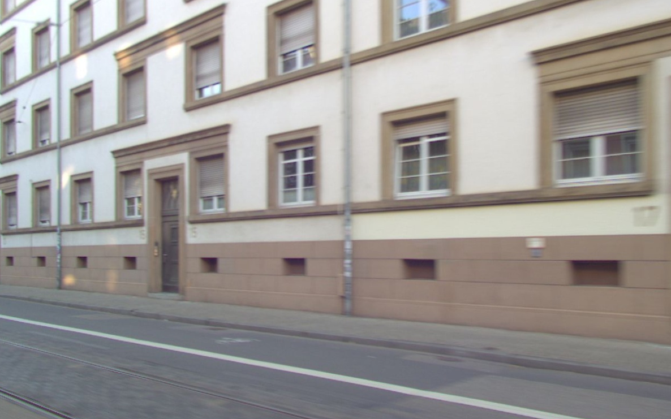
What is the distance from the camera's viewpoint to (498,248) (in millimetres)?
10291

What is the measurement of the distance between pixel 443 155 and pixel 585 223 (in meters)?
3.12

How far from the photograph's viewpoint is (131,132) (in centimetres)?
1855

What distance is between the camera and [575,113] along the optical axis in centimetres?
976

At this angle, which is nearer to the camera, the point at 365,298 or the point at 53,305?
the point at 365,298

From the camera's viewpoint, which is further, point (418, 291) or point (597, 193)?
point (418, 291)

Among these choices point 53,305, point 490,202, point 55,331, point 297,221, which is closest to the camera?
point 490,202

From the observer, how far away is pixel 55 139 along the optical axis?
22172 mm

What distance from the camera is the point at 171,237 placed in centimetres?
1744

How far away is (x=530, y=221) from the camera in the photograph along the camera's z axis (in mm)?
9937

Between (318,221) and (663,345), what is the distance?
7.26m

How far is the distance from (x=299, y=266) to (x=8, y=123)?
1887 cm

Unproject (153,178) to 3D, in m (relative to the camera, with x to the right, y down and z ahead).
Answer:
(-5.69, -0.93, 17.55)

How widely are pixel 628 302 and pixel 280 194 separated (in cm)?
821

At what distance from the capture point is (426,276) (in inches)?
453

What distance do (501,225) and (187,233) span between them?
946 cm

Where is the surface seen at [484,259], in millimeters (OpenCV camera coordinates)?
(2748, 906, 10458)

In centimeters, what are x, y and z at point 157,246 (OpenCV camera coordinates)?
(-560, 113, 1750)

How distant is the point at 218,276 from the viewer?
1532 centimetres

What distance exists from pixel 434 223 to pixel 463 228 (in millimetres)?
633

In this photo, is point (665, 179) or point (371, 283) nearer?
point (665, 179)

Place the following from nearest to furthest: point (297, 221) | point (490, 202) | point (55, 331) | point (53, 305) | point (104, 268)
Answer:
point (490, 202)
point (55, 331)
point (297, 221)
point (53, 305)
point (104, 268)

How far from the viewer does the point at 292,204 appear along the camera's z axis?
13956 mm
